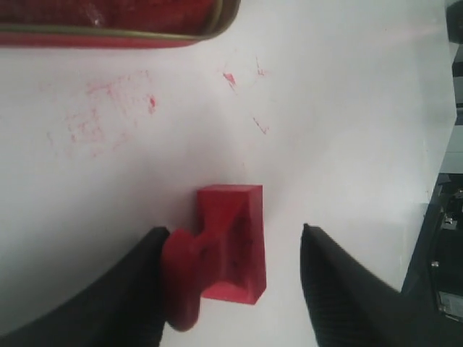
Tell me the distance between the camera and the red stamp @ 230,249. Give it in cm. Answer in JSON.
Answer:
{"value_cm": 12.2}
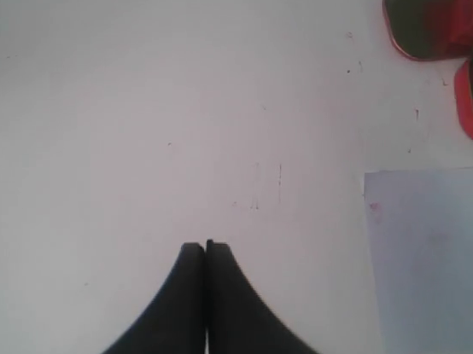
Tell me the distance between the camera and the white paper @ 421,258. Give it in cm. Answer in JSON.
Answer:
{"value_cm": 33.4}
